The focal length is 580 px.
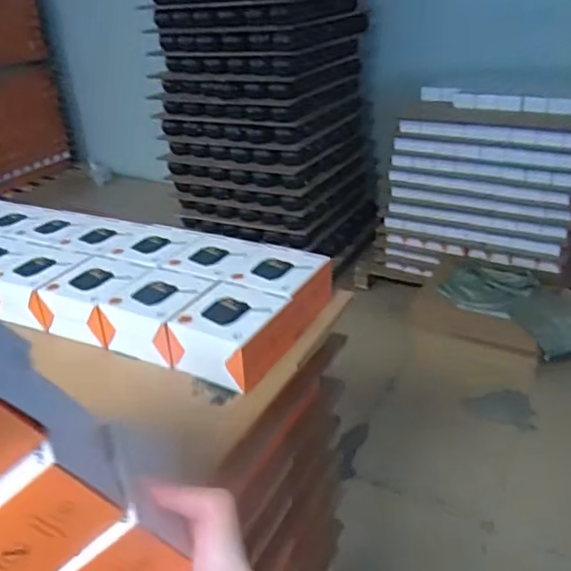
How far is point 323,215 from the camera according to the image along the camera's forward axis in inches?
107.85

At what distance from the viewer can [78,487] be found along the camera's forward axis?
1.044 ft

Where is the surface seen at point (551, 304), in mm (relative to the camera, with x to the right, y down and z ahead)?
(957, 70, 2092)

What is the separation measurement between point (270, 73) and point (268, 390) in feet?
6.663

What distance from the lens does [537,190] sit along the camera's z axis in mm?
2245

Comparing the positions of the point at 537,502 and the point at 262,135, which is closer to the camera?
the point at 537,502

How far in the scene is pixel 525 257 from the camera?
237.5 cm

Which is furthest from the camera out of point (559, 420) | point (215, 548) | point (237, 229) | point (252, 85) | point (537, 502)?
point (237, 229)

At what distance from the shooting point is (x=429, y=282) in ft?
8.205

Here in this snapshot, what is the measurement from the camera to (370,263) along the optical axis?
8.818 feet

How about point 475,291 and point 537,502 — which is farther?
point 475,291

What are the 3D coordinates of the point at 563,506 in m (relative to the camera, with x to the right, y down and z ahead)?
(0.803, 0.638, 1.678)

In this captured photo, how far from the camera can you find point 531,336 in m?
2.131

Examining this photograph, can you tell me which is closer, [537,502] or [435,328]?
[537,502]

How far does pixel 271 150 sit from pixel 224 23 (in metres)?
0.546

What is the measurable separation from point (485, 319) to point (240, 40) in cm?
150.8

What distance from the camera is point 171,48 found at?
254.0 cm

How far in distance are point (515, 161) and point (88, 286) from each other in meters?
1.987

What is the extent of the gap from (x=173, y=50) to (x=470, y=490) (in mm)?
2103

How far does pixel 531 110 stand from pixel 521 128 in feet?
0.269

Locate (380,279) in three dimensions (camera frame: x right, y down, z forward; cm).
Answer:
(43.6, -2.6, 267.3)

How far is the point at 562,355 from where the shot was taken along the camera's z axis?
210.9cm

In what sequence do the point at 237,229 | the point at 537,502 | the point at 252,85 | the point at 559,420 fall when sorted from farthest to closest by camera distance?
the point at 237,229 → the point at 252,85 → the point at 559,420 → the point at 537,502
